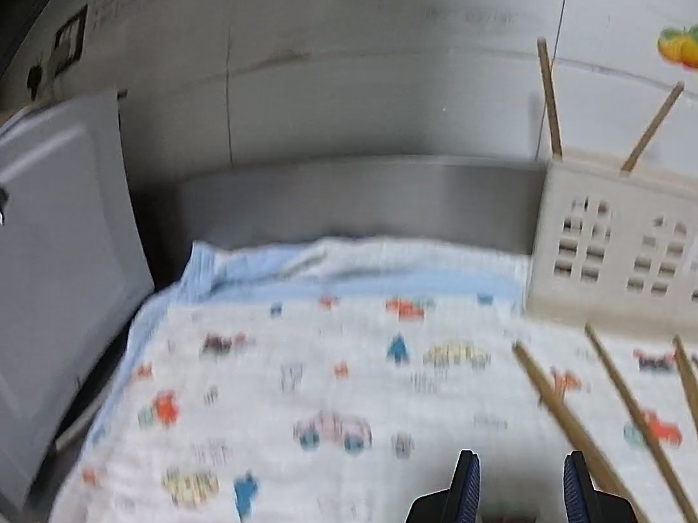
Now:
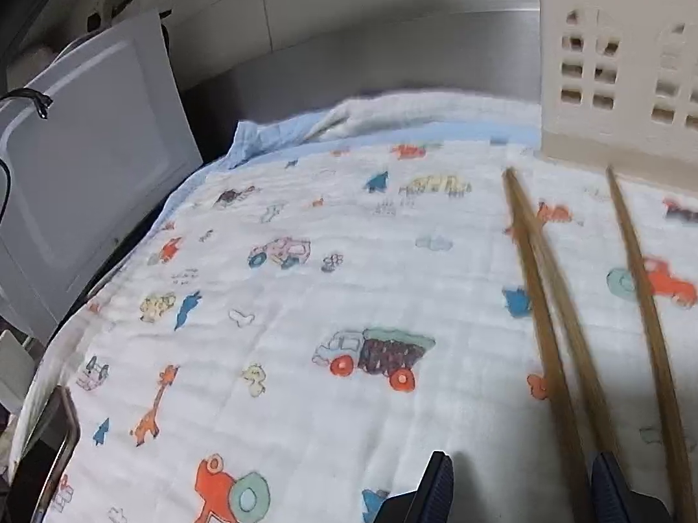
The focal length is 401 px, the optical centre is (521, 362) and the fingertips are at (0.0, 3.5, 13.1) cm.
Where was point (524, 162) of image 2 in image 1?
[519, 326]
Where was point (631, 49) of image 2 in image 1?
[619, 238]
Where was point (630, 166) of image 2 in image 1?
[601, 322]
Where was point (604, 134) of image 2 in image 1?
[586, 300]
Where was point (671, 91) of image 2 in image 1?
[644, 269]
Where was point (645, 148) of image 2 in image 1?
[615, 309]
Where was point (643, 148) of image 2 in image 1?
[614, 310]
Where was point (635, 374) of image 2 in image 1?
[666, 504]
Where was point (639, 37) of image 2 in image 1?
[626, 228]
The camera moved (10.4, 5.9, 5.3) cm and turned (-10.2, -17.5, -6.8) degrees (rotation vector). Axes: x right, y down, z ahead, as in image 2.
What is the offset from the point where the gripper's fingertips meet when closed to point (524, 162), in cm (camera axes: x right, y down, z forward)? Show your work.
In image 1: (519, 326)
Lens distortion: large, but it mostly cancels out here
Corrected for the turn = (519, 326) rotated by (10.2, 17.5, 6.8) degrees = (657, 256)
Shift in x = 657 − 524 = 133 px
Pixels from centre = 657 − 521 = 136 px
Depth = (focal length × move right − pixels from centre × move ahead) / shift = (401 × 10.4 − 136 × 5.3) / 133 = (4170.4 − 720.8) / 133 = 3449.6 / 133 = 25.9 cm
Right of the camera ≈ 0.2 cm
Down from the camera ≈ -14.2 cm
Offset = (right, down, depth) − fingertips = (0.2, -14.2, 25.9) − (0.0, 3.5, 13.1) = (0.2, -17.7, 12.8) cm
Between the fingers? no
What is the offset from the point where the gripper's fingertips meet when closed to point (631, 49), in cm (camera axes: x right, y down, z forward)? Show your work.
In image 1: (619, 238)
Lens distortion: too large to triangulate
Depth by eye ≈ 17.8 cm
Right of the camera ≈ 6.6 cm
Down from the camera ≈ -18.7 cm
Offset = (right, down, depth) − fingertips = (6.6, -18.7, 17.8) − (0.0, 3.5, 13.1) = (6.6, -22.2, 4.7) cm
Between the fingers? no
